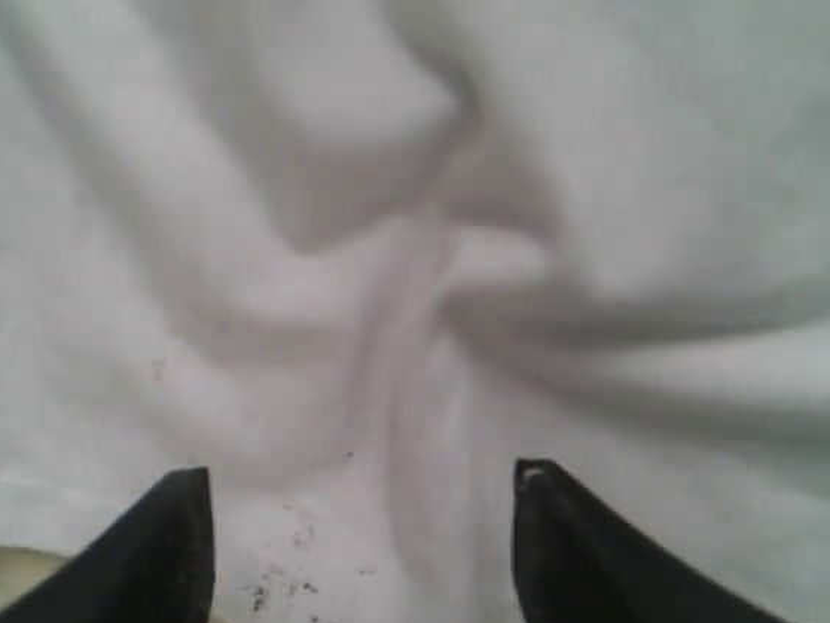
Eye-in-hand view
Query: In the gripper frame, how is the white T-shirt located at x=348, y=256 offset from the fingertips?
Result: 2 millimeters to the left, 35 millimeters up and 35 millimeters forward.
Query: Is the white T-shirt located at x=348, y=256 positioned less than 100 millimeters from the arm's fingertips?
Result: Yes.
